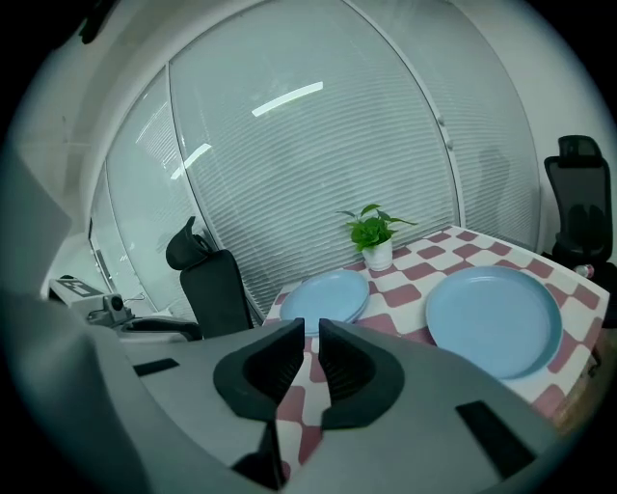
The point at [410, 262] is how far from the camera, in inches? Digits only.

16.0

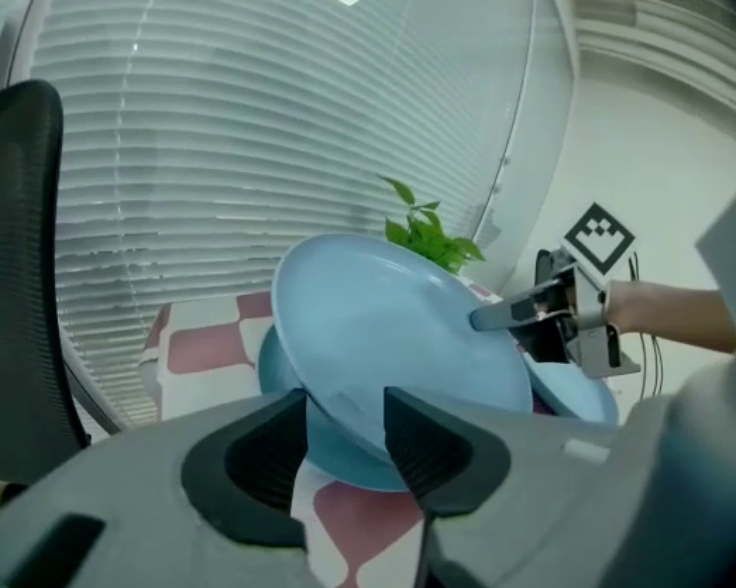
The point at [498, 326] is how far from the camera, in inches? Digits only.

8.4

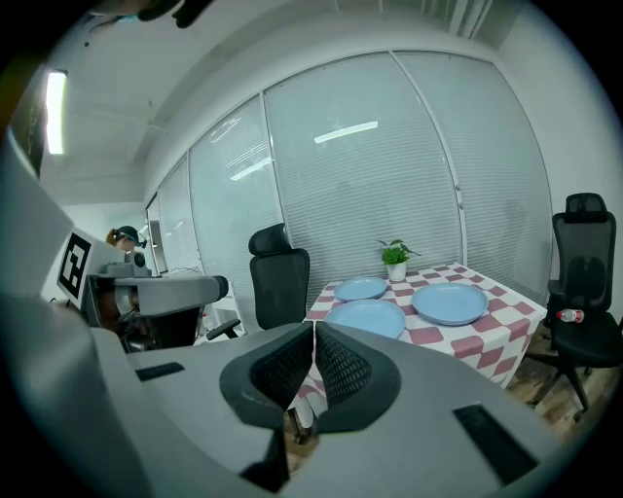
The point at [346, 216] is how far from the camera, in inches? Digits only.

34.1

